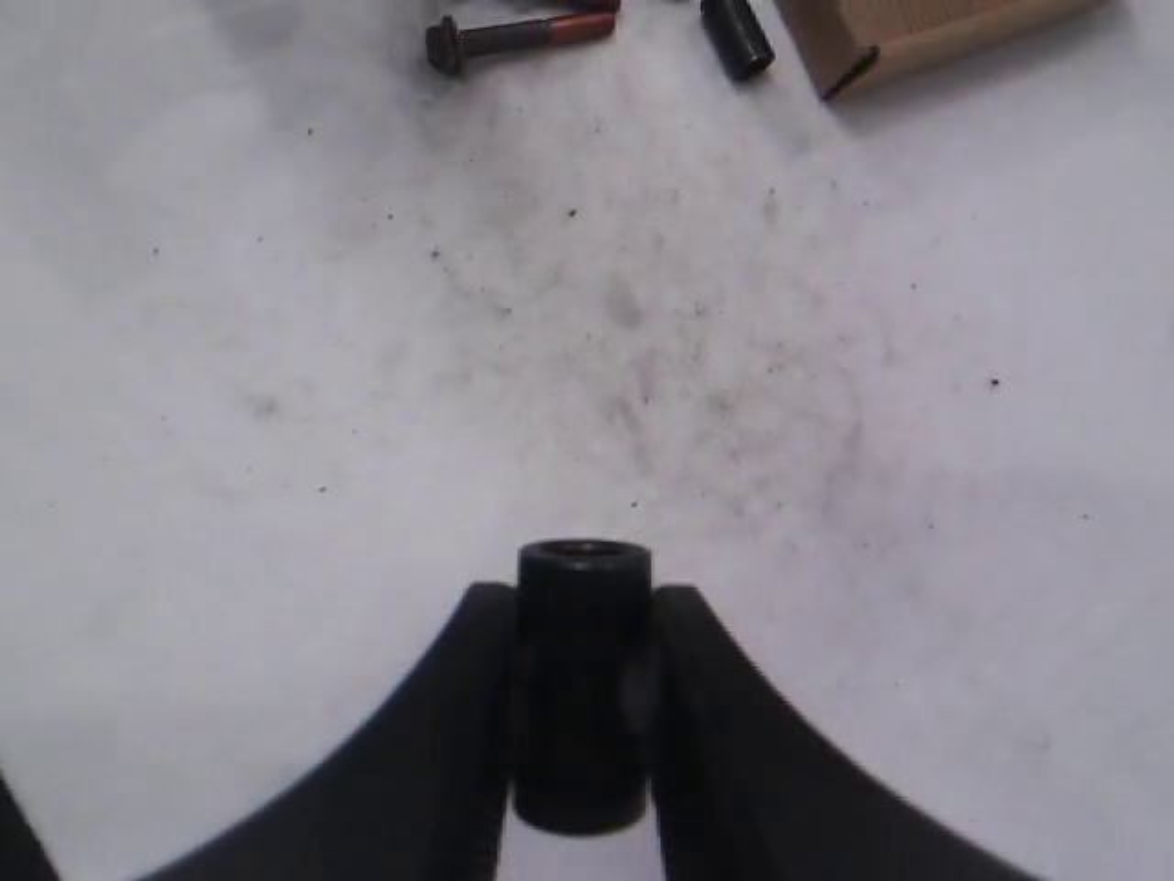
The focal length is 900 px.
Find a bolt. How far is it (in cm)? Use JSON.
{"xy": [450, 44], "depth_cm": 33.0}
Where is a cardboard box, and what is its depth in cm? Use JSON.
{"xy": [857, 44], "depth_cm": 33.8}
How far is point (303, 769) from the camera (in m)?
0.290
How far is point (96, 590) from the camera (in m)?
0.289
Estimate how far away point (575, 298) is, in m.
0.337
